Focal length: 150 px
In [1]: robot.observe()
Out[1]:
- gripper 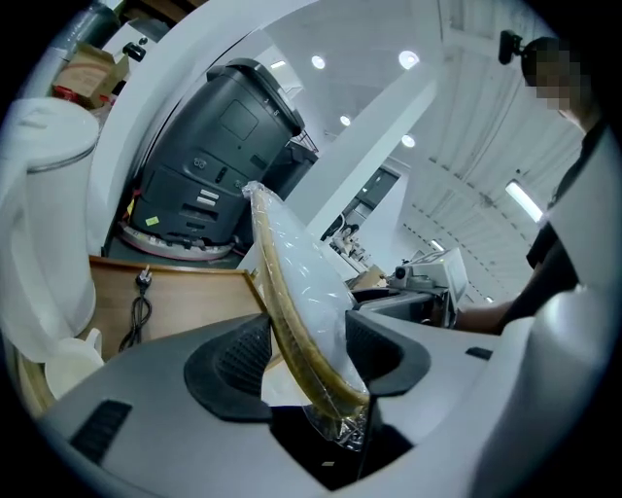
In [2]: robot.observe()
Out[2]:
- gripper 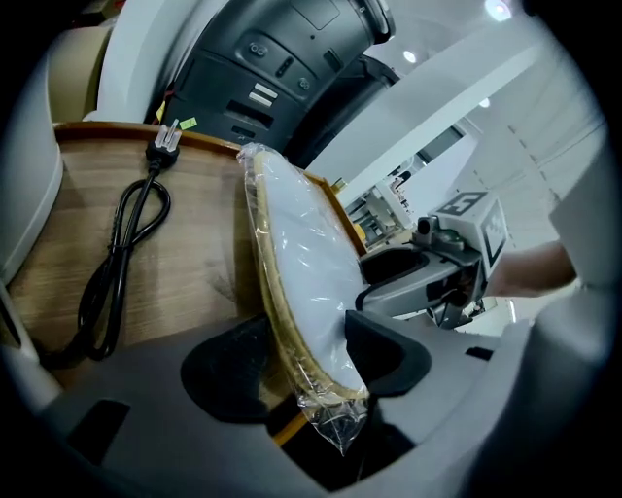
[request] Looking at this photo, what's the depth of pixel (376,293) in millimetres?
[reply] Pixel (376,293) is at a depth of 105 mm.
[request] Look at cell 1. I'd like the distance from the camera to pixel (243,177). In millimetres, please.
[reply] The camera sees pixel (243,177) at a depth of 699 mm.
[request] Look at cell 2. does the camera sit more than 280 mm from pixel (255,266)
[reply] no
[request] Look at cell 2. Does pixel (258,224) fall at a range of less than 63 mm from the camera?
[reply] no
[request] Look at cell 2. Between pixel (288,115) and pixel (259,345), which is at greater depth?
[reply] Measured from the camera, the farther of pixel (288,115) and pixel (259,345) is pixel (288,115).
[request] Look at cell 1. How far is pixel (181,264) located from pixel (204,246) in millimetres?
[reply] Pixel (204,246) lies at a distance from pixel (181,264) of about 171 mm.
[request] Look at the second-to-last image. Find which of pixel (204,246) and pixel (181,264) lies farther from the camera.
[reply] Seen from the camera, of pixel (204,246) and pixel (181,264) the further one is pixel (204,246).
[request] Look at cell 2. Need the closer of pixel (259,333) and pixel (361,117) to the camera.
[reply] Between pixel (259,333) and pixel (361,117), the lens is nearest to pixel (259,333).
